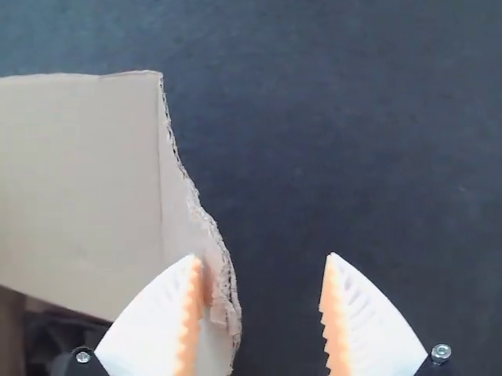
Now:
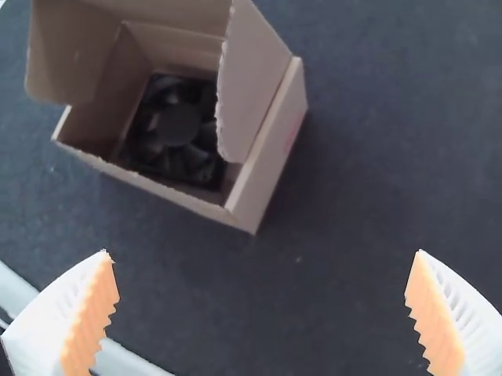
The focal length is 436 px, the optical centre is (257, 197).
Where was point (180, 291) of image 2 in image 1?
out of view
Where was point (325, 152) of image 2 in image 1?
out of view
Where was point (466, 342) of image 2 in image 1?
on the gripper
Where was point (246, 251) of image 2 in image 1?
out of view
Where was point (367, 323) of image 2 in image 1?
out of view
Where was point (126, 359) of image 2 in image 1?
out of view
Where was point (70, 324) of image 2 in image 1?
on the gripper
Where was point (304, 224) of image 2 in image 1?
out of view
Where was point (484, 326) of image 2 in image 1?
on the gripper
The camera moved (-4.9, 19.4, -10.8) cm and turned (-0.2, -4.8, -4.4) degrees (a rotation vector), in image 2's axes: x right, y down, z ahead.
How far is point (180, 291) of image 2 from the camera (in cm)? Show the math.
Match in image 1: out of view, so can't triangulate
Estimated depth ≈ 36.3 cm
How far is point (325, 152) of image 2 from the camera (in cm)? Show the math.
Match in image 1: out of view, so can't triangulate
Estimated depth ≈ 37.3 cm
